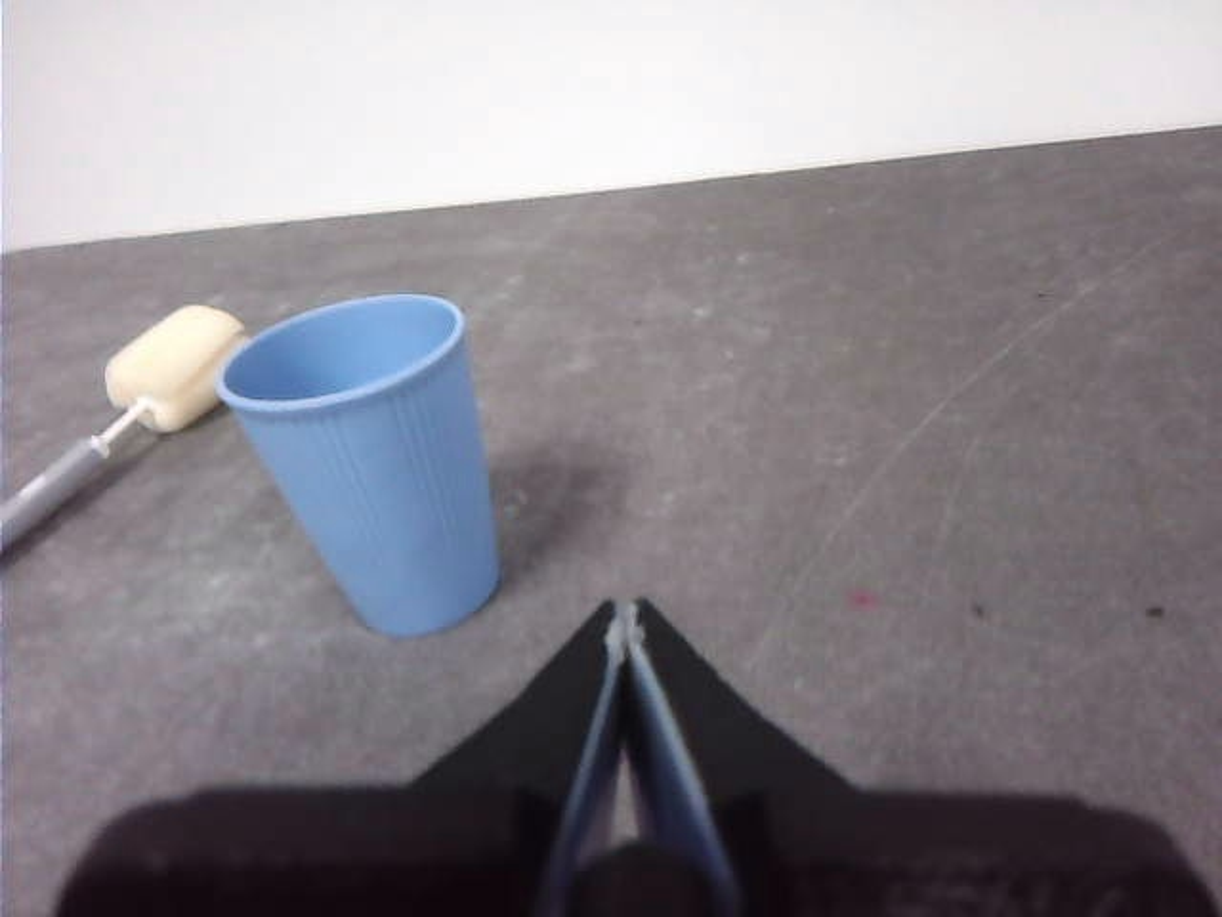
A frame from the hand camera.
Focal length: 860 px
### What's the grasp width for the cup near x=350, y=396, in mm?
About 68 mm

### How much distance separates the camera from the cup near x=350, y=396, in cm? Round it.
About 26 cm

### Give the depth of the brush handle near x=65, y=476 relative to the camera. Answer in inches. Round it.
About 18 in

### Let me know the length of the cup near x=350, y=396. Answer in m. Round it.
About 0.12 m

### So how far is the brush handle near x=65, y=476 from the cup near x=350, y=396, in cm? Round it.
About 29 cm

